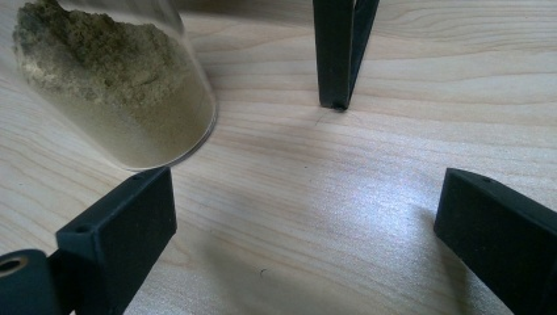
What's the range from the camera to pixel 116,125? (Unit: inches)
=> 3.7
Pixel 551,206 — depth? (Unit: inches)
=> 3.3
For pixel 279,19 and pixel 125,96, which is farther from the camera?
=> pixel 279,19
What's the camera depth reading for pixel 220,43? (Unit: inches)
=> 5.8
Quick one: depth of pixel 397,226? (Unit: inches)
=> 3.5
